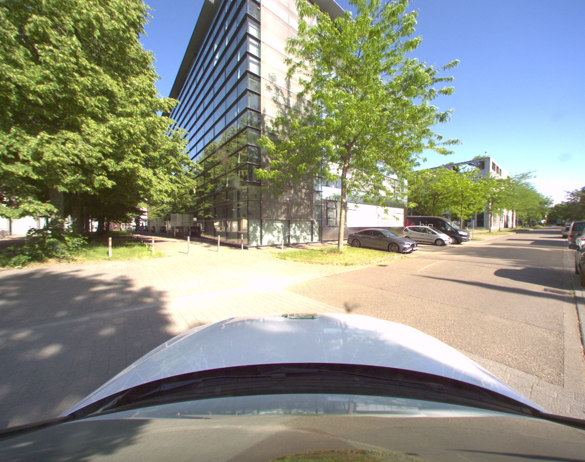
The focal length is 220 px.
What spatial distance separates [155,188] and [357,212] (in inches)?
644

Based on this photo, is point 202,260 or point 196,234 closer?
point 202,260

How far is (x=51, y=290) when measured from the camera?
528 cm

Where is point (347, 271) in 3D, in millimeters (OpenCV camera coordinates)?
(1948, 1561, 8396)

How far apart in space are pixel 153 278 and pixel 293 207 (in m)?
9.93

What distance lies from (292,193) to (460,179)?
2297 centimetres

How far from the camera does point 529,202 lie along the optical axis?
182 ft

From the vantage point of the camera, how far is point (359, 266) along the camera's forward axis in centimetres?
922

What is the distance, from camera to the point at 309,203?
16.1m

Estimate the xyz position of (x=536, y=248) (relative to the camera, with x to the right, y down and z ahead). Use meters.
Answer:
(16.59, 1.31, 15.14)

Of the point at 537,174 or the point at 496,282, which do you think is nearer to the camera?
the point at 496,282

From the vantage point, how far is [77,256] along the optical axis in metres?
8.17

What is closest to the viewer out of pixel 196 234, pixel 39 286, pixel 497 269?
pixel 39 286

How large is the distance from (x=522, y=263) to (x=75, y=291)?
16.0 metres

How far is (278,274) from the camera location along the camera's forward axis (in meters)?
7.43

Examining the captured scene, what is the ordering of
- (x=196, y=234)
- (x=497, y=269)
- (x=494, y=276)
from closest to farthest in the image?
(x=494, y=276) → (x=497, y=269) → (x=196, y=234)

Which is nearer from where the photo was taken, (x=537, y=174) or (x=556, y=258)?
(x=556, y=258)

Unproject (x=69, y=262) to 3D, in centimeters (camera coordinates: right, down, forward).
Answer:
(-859, 124, 826)

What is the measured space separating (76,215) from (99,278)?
31.2 ft

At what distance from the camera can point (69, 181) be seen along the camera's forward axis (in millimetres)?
6763

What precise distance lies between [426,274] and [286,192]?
8279mm

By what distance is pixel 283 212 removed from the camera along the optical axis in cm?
1462

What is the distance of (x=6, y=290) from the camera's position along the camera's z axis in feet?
17.0
